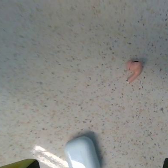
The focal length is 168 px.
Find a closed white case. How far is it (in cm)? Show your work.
Pixel: (82, 157)
Opposite edges: (68, 162), (96, 154)
Size in pixels = √((96 − 68)² + (162 − 154)²) = 29 px
Real size ≈ 4.3 cm
Distance = focal length × real size ÷ size in pixels = 168 × 4.3 ÷ 29 = 24.9 cm
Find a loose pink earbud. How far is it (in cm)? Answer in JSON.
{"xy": [134, 70], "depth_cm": 22.3}
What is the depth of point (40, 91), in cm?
27.2
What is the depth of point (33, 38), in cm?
27.9
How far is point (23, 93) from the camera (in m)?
0.281
